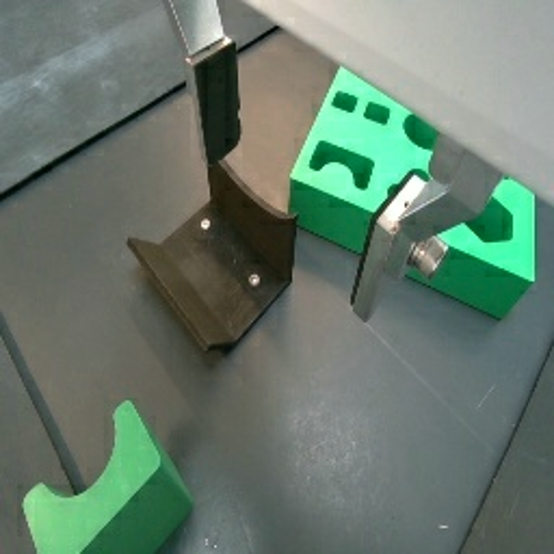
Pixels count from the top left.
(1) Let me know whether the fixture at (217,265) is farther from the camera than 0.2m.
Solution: yep
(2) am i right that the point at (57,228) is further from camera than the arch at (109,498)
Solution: yep
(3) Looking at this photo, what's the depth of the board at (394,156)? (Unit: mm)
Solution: 355mm
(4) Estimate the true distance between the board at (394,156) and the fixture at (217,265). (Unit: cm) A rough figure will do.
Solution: 20cm
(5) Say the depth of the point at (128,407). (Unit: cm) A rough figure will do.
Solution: 18cm
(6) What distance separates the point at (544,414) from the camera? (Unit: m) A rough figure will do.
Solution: 0.27m
